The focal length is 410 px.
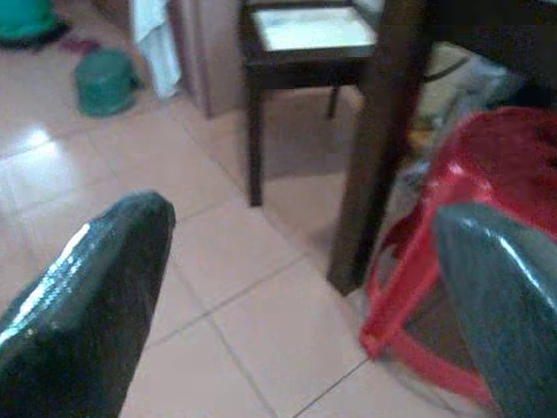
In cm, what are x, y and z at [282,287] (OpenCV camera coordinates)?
(0.8, 17.5, 91.8)

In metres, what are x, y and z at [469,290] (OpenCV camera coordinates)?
(0.040, 0.017, 0.086)

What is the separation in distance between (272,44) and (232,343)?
63.5cm

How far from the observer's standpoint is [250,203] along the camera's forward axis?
3.508 ft

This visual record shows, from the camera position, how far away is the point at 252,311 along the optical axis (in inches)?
34.70

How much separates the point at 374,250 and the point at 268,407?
1.190 feet

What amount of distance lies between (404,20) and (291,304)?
24.17 inches

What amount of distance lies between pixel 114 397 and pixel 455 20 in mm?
491

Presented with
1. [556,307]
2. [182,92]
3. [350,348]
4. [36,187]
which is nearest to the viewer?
[556,307]

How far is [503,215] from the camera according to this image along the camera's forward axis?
0.272 ft

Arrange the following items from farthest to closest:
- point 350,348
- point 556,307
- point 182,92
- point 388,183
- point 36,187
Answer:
1. point 182,92
2. point 36,187
3. point 350,348
4. point 388,183
5. point 556,307

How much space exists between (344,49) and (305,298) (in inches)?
21.35

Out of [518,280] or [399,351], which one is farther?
[399,351]

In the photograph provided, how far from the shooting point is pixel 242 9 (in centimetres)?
99.8

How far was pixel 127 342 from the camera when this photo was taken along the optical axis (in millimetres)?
76

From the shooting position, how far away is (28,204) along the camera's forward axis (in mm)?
1069

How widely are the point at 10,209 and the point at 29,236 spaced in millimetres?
125

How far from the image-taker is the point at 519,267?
7.0 cm

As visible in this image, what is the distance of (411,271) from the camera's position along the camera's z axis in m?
0.62

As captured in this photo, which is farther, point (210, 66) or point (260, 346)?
point (210, 66)

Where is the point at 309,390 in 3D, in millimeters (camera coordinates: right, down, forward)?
(58, 344, 778)

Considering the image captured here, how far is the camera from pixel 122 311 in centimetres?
7.3
